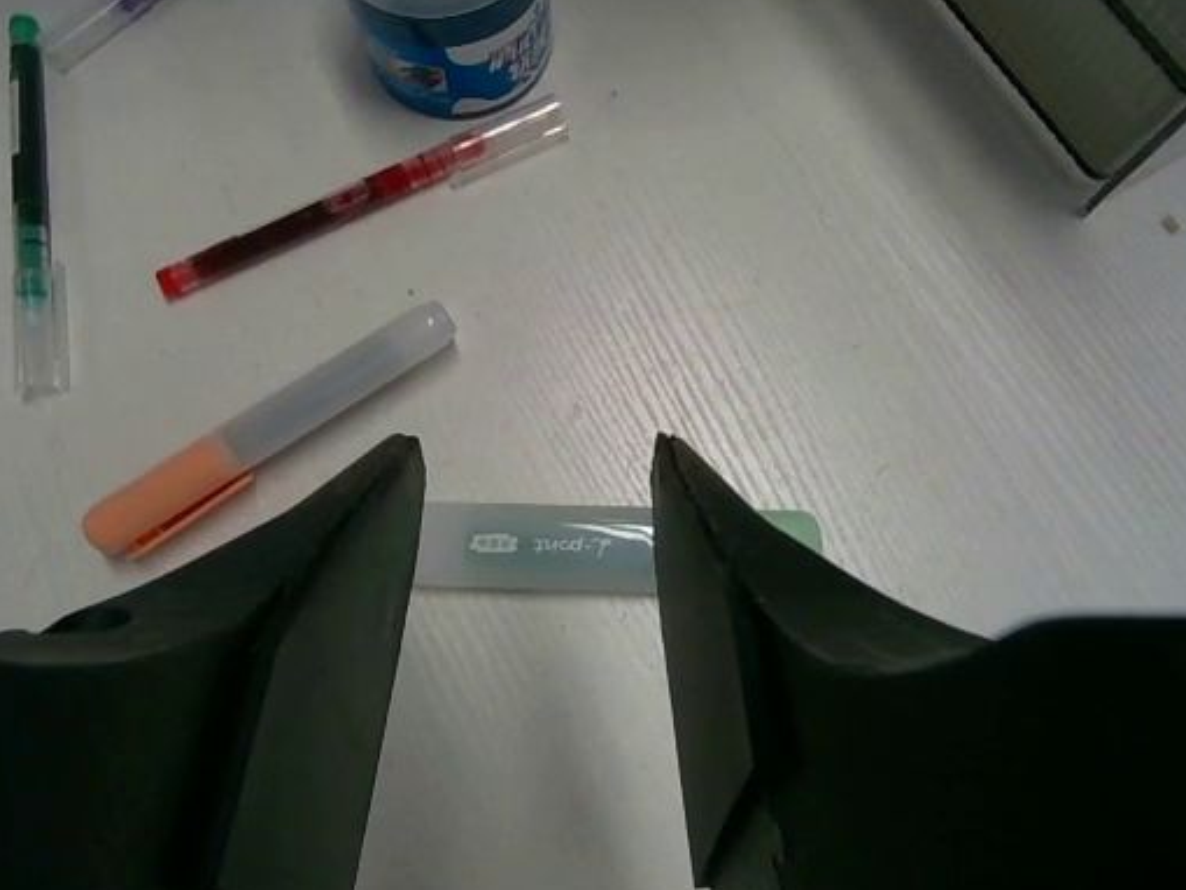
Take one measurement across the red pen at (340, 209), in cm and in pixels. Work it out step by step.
Physical span ≈ 14.1 cm
Opposite edges: (159, 286), (563, 116)
Apparent span = √((563 − 159)² + (286 − 116)²) = 438 px
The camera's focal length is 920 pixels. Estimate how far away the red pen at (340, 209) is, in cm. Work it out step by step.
Distance from the camera = focal length × physical span ÷ apparent span = 920 × 14.1 ÷ 438 = 29.6 cm
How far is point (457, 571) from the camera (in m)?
0.256
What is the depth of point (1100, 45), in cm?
25.8
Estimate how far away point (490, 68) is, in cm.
28.9
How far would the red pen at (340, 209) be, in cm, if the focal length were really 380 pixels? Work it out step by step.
Distance from the camera = focal length × physical span ÷ apparent span = 380 × 14.1 ÷ 438 = 12.2 cm
